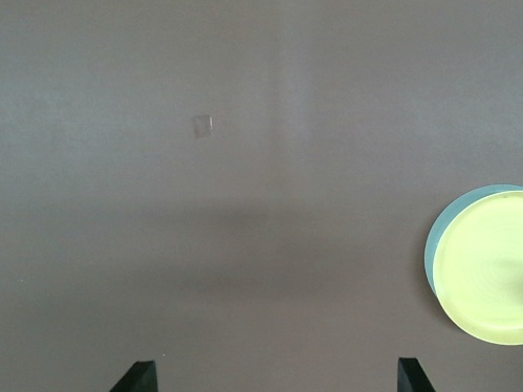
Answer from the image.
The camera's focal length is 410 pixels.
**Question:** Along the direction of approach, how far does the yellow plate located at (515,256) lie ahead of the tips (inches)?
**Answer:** 12.7 inches

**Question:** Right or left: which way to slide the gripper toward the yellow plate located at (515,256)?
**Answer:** Right

